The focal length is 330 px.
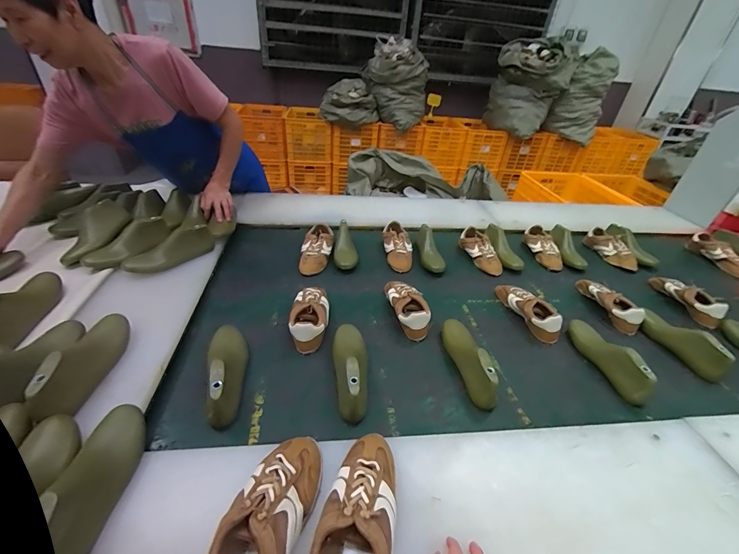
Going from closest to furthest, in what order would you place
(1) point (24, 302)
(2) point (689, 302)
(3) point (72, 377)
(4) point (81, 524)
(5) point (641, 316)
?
(4) point (81, 524)
(3) point (72, 377)
(1) point (24, 302)
(5) point (641, 316)
(2) point (689, 302)

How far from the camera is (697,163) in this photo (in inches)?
59.29

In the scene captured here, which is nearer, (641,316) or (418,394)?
(418,394)

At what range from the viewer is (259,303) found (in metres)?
0.884

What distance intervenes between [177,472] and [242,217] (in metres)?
0.939

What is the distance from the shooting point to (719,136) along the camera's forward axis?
1.432m

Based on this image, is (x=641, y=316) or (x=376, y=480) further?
(x=641, y=316)

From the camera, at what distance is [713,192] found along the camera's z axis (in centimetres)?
143.7

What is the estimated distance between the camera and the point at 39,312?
0.702 metres

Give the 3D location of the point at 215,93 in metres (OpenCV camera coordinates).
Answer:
(-0.452, -0.538, 0.978)

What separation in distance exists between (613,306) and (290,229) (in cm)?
105.4

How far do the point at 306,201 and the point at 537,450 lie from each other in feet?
3.663

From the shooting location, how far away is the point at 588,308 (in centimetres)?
100.1

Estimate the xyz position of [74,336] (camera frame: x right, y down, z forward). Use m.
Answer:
(-0.595, 0.119, 0.671)

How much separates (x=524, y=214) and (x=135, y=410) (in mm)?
1478

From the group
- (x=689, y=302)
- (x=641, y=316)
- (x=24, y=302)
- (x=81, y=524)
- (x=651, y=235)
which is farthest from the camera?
(x=651, y=235)

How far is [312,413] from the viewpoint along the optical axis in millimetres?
637

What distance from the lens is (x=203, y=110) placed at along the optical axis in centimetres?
100.3

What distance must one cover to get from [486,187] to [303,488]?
191.6cm

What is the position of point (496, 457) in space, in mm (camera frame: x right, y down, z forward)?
(211, 301, 555)

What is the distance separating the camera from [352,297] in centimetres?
95.5

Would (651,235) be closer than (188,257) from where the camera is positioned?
No

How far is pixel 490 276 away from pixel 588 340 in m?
0.357
